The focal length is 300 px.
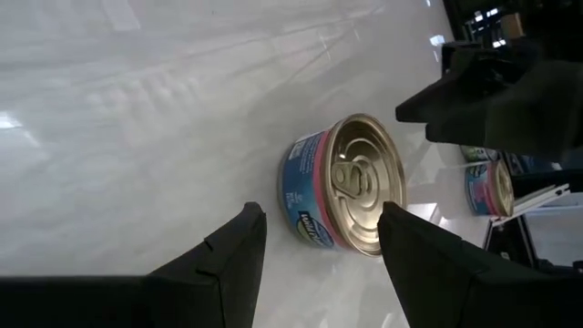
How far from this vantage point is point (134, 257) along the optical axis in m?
0.121

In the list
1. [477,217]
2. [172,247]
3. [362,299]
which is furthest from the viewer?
[477,217]

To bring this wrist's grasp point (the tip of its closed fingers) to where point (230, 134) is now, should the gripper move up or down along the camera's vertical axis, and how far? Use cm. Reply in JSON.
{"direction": "up", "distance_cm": 3.7}

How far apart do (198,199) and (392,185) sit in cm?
11.9

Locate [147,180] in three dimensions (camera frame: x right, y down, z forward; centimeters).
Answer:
(-6.5, 0.6, 13.0)

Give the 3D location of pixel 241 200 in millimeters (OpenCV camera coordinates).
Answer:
(-29, 19, 163)

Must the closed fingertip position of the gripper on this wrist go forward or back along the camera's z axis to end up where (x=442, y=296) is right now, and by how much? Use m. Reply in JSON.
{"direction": "back", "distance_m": 0.043}

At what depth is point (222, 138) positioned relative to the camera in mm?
160

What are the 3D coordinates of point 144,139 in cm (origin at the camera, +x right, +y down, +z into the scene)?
(-6.7, -1.2, 13.1)

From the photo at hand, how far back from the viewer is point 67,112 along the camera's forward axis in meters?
0.113

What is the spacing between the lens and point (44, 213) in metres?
0.103

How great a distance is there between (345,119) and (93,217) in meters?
0.128

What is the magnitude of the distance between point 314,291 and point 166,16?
180mm

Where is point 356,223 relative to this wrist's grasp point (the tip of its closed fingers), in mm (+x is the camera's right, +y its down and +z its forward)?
(23, 11, 49)

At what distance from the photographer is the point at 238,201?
6.34 inches

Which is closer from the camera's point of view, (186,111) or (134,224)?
(134,224)

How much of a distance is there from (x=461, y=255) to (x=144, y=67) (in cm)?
14.5

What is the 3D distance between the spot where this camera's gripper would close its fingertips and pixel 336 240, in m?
0.052

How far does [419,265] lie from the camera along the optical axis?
0.076m

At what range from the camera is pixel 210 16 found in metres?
0.167

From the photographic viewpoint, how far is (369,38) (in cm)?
29.9

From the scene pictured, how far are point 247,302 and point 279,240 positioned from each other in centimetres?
9.8

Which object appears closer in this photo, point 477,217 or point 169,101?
point 169,101

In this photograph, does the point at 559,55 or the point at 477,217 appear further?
the point at 477,217

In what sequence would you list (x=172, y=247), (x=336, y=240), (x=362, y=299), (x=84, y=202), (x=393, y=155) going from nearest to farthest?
(x=84, y=202) → (x=172, y=247) → (x=336, y=240) → (x=393, y=155) → (x=362, y=299)

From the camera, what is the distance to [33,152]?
0.104m

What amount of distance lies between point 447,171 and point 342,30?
0.812ft
